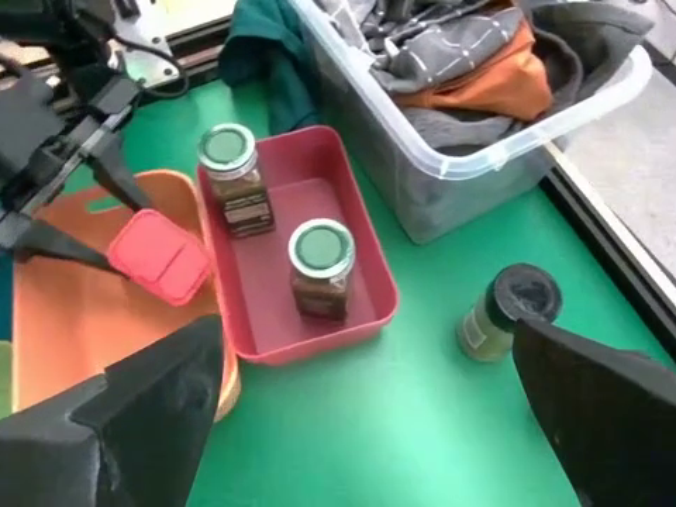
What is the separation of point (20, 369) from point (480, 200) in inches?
14.71

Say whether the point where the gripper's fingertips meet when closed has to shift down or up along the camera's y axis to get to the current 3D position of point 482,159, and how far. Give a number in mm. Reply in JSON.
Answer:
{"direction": "up", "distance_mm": 77}

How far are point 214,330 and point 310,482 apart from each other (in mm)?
293

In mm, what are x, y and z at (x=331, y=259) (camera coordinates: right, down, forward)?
(-4, 4, 302)

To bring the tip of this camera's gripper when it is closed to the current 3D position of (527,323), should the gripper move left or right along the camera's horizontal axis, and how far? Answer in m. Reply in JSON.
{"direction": "right", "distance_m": 0.035}

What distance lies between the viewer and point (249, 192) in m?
0.367

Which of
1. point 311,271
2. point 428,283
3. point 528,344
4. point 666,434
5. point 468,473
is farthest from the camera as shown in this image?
point 428,283

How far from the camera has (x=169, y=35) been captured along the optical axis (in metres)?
0.526

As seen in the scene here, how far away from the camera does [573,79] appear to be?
0.342 m

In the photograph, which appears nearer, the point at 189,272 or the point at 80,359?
the point at 189,272

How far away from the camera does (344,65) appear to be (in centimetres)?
32.5

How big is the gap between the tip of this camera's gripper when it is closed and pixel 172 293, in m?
0.247

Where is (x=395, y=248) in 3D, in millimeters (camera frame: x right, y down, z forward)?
(53, -5, 429)

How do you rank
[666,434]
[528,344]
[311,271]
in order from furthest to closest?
[311,271] → [528,344] → [666,434]

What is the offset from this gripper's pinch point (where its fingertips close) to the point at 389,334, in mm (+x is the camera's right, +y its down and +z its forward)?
(36, 50, 284)

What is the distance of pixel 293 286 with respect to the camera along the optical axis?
0.331m

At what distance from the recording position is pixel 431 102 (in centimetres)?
34.0

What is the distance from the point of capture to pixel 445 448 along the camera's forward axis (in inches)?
13.94

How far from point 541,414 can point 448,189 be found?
0.877ft

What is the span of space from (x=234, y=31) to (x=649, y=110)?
1.744m

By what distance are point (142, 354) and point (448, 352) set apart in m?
0.337

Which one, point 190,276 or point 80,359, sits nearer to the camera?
point 190,276

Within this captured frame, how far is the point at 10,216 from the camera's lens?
0.284 metres

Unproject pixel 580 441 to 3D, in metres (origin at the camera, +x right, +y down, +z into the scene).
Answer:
(0.045, 0.035, 0.084)

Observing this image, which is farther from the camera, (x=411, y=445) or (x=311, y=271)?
(x=411, y=445)

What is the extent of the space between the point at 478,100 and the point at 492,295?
5.47 inches

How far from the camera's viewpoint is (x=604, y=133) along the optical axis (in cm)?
161.1
